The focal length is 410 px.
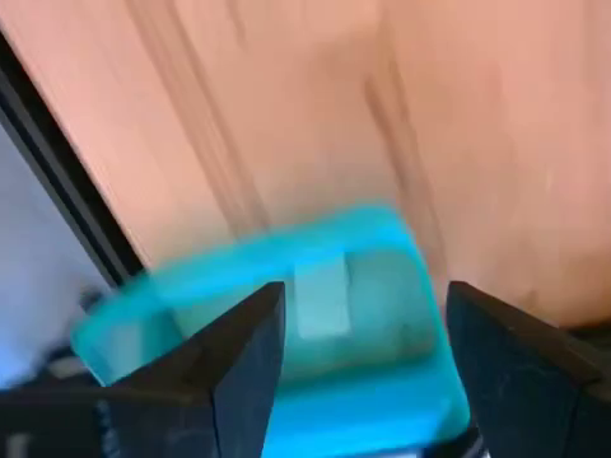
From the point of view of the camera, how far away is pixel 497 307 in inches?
3.31

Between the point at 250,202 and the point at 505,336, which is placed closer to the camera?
the point at 505,336

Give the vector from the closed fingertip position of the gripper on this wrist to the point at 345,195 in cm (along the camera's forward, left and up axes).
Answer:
(13.8, -0.6, 3.8)

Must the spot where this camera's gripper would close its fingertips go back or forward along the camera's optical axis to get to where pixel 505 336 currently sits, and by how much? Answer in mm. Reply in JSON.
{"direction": "back", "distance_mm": 32}

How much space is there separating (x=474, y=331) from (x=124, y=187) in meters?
0.23

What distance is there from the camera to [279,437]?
256 millimetres

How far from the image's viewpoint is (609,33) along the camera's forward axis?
185mm

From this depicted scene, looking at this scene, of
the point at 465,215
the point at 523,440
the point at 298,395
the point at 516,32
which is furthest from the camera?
the point at 298,395

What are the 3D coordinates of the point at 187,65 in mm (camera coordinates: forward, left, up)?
(225, 63, 88)

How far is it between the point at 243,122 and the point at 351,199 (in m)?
0.08

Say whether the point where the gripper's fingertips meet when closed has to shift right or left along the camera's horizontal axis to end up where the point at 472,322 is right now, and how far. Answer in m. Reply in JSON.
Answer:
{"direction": "right", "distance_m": 0.020}

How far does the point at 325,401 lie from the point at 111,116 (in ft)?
0.70

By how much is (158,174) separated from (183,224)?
0.114 ft

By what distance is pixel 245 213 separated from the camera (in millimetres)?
261

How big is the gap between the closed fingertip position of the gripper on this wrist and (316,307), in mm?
163

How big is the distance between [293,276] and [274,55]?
0.13m

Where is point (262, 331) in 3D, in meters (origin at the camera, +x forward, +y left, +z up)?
(0.078, 0.008, -0.019)

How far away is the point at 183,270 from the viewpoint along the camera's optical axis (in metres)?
0.25

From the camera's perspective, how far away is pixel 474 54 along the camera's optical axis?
0.20m

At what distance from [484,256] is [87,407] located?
0.25 metres

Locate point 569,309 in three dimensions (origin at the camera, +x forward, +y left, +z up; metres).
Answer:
(0.255, -0.171, -0.052)

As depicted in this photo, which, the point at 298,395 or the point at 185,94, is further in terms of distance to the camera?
the point at 298,395

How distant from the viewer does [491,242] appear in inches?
9.56

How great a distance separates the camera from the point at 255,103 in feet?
0.75

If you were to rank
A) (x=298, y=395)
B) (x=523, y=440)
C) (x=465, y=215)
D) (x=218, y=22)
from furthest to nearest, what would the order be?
(x=298, y=395) > (x=465, y=215) > (x=218, y=22) > (x=523, y=440)

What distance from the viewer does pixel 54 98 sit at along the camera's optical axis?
0.24m

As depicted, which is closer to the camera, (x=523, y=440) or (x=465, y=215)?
(x=523, y=440)
